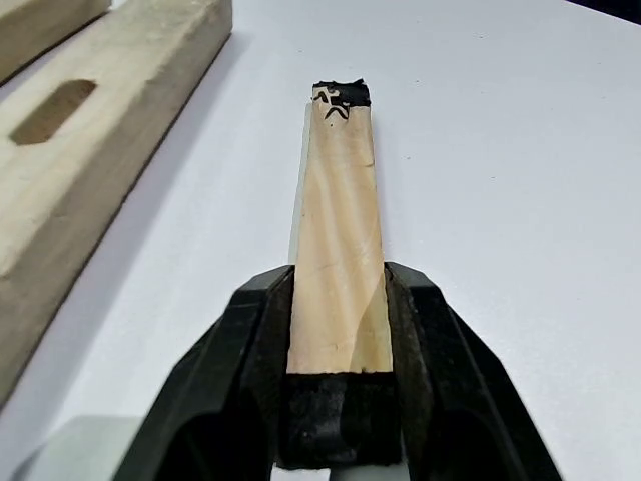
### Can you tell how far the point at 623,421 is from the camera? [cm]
Roughly 8.9 cm.

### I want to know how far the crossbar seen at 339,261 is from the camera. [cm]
Roughly 10.1 cm.

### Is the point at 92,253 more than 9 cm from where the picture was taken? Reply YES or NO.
YES.

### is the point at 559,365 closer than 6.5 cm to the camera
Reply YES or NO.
NO.

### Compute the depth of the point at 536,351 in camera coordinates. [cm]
Roughly 9.9 cm.

